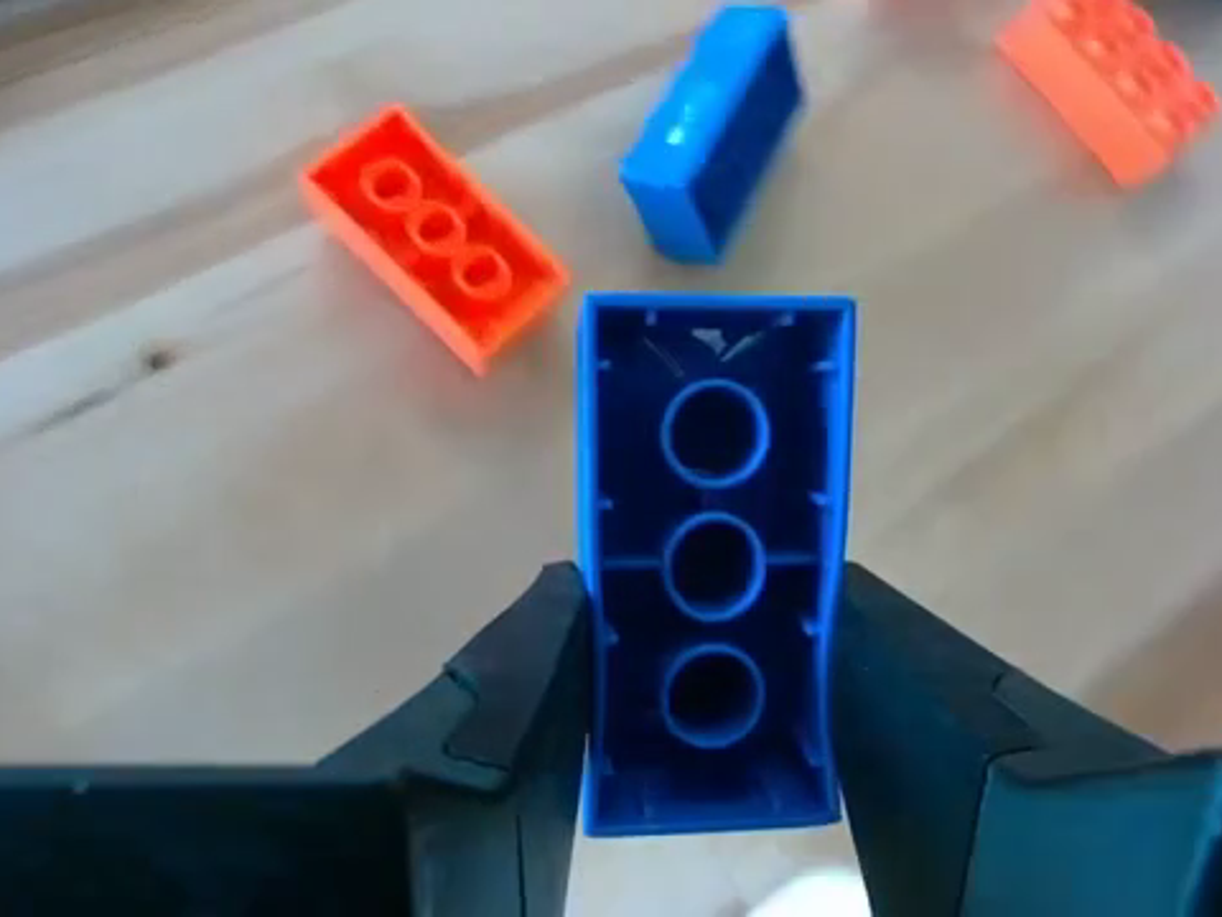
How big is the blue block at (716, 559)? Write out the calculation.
Actual size ≈ 6.4 cm
Edges: (716, 296), (716, 829)
Size in the image = 829 − 296 = 533 px
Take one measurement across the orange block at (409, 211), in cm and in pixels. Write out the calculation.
Actual size ≈ 6.5 cm
Edges: (339, 142), (525, 324)
Size in the image = √((525 − 339)² + (324 − 142)²) = 260 px
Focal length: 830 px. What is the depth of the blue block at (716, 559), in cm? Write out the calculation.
Distance from the camera = focal length × actual size / size in the image = 830 × 6.4 / 533 = 10.0 cm
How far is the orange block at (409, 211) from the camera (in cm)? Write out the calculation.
Distance from the camera = focal length × actual size / size in the image = 830 × 6.5 / 260 = 20.8 cm
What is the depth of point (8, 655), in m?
0.191
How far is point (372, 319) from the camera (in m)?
0.221
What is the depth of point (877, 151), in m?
0.259
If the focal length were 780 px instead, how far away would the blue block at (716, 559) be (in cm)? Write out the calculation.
Distance from the camera = focal length × actual size / size in the image = 780 × 6.4 / 533 = 9.4 cm
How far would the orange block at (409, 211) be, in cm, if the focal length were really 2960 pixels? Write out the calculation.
Distance from the camera = focal length × actual size / size in the image = 2960 × 6.5 / 260 = 74.0 cm
